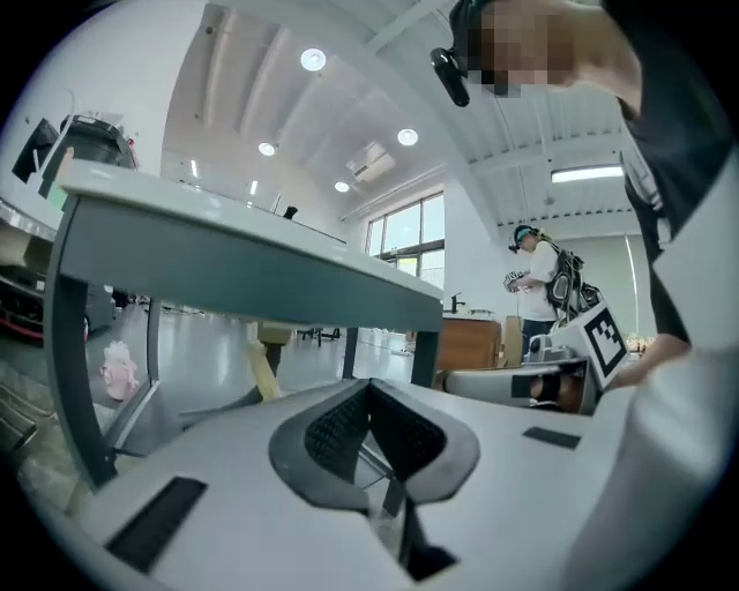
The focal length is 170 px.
pixel (484,278) z distance from camera - 3.42 m
depth of pixel (255,197) - 5.48 m
lens-to-pixel (418,263) distance - 5.20 m
